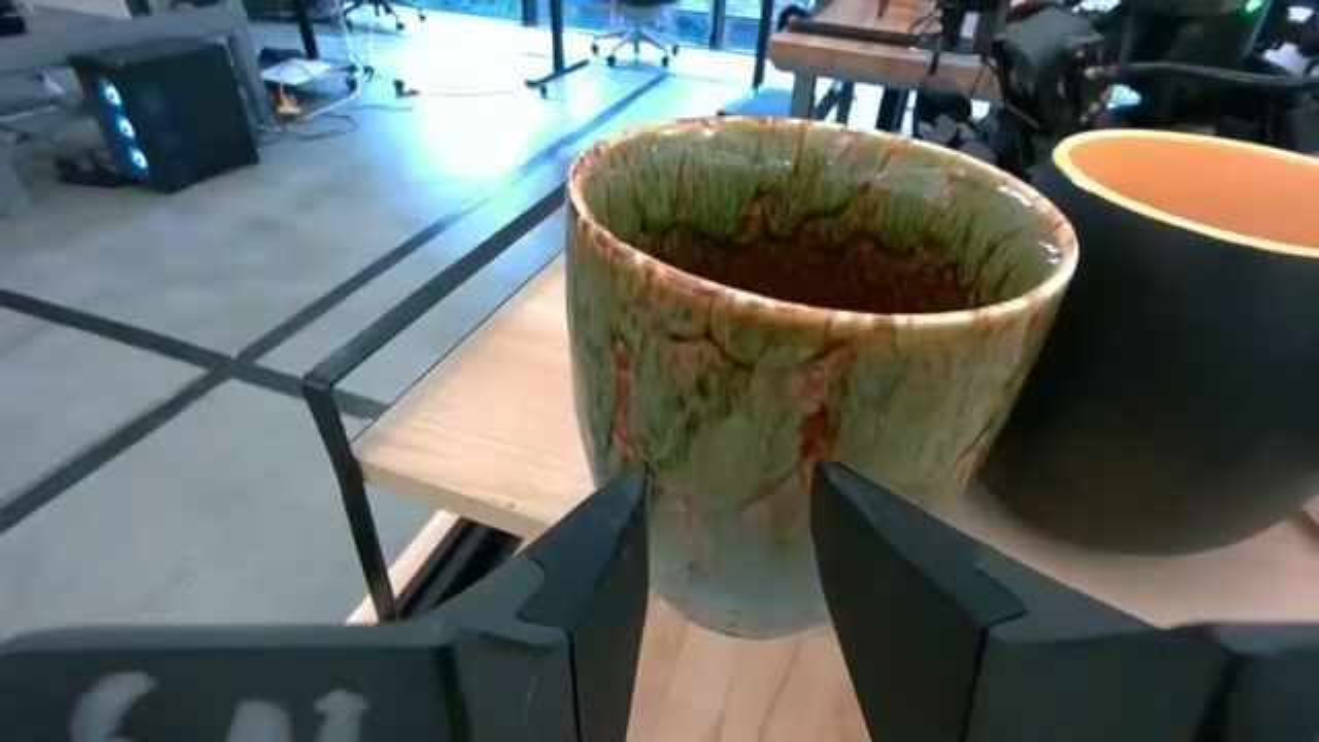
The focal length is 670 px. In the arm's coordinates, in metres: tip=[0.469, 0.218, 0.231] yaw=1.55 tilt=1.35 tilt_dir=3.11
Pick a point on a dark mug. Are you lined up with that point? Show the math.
Dark mug: at (1186, 351)
Going straight down, the gripper lands at: (728, 493)
Gap right in the picture ~ 0.106 m
Gap up in the picture ~ 0.047 m
Picture right, in the arm's axes = (cos(yaw), sin(yaw)) = (cos(1.55), sin(1.55)) = (0.021, 1.000)
Picture up, in the arm's axes = (-sin(yaw), cos(yaw)) = (-1.000, 0.021)
Move = gap right * picture right + gap up * picture up = 0.106 * (0.021, 1.000) + 0.047 * (-1.000, 0.021) = (-0.045, 0.107) m
Goal = tip + move = (0.469, 0.218) + (-0.045, 0.107) = (0.424, 0.325) m
Distance to move = sqrt((-0.045)**2 + 0.107**2) = 0.116 m
Lined up (within 0.02 m)? 0.116 >= 0.02, so no
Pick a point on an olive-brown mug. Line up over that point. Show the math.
Olive-brown mug: at (815, 372)
Going straight down, the gripper lands at: (728, 493)
Gap right in the picture ~ 0.011 m
Gap up in the picture ~ 0.001 m
Picture right, in the arm's axes = (cos(yaw), sin(yaw)) = (cos(1.55), sin(1.55)) = (0.021, 1.000)
Picture up, in the arm's axes = (-sin(yaw), cos(yaw)) = (-1.000, 0.021)
Move = gap right * picture right + gap up * picture up = 0.011 * (0.021, 1.000) + 0.001 * (-1.000, 0.021) = (-0.001, 0.011) m
Goal = tip + move = (0.469, 0.218) + (-0.001, 0.011) = (0.468, 0.229) m
Distance to move = sqrt((-0.001)**2 + 0.011**2) = 0.011 m
Lined up before moving (within 0.02 m)? 0.011 < 0.02, so yes
